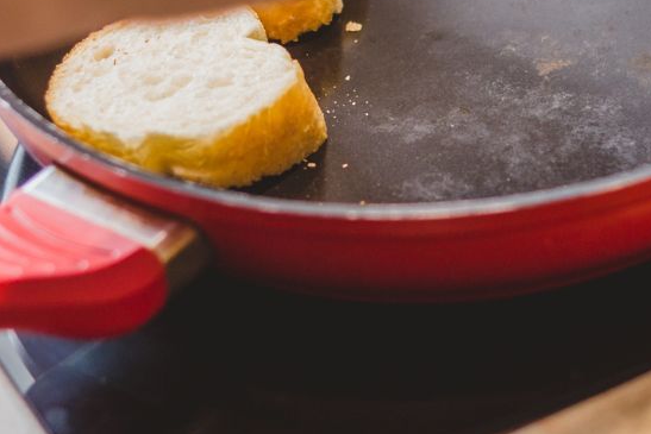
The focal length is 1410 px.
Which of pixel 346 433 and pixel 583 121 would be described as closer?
pixel 346 433

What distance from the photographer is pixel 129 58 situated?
2.44ft

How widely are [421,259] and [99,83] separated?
9.1 inches

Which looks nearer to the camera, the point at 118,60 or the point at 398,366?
the point at 398,366

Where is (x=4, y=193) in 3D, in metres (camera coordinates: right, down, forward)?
(-0.16, -0.01, 0.71)

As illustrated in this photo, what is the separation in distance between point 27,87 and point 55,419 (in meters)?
0.25

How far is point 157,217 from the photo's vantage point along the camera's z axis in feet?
1.97

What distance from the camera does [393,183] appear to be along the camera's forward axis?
28.3 inches

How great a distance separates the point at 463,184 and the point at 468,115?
0.19 ft

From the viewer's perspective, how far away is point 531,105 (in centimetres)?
77

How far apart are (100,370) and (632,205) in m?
0.24

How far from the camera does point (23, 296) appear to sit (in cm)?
56

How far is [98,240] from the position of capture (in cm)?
58

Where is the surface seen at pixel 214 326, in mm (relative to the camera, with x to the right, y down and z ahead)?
(-51, 50, 647)

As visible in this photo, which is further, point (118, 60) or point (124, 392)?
point (118, 60)

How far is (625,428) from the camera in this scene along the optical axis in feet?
1.84

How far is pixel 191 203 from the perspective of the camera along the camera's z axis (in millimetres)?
585

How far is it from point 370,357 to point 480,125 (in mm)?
175

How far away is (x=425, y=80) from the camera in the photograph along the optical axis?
79cm

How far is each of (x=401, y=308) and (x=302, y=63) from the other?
20cm

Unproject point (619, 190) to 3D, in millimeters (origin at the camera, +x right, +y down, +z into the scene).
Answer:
(115, -10, 569)
